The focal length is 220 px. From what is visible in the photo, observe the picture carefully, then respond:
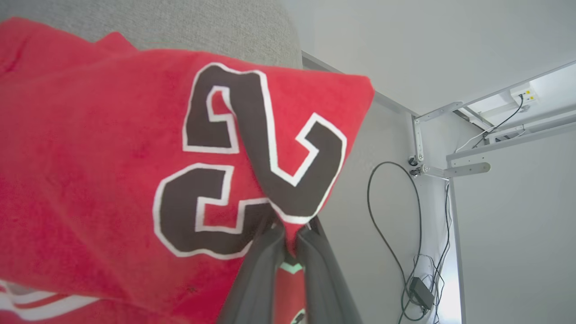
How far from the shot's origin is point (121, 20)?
184mm

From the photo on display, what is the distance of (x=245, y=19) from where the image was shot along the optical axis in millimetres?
271

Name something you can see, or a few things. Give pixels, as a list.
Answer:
- garment [90, 158]

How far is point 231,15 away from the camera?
0.849 ft

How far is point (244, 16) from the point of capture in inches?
10.67
